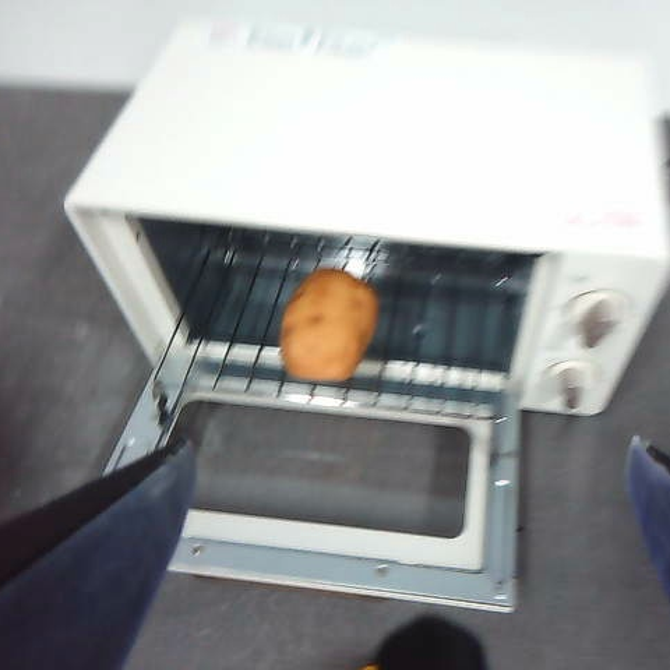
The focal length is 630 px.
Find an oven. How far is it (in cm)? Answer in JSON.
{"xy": [482, 180], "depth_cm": 40.0}
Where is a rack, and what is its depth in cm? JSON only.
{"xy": [441, 349], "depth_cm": 52.8}
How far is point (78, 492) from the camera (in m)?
0.10
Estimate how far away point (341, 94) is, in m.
0.45
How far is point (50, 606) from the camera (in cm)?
8.3
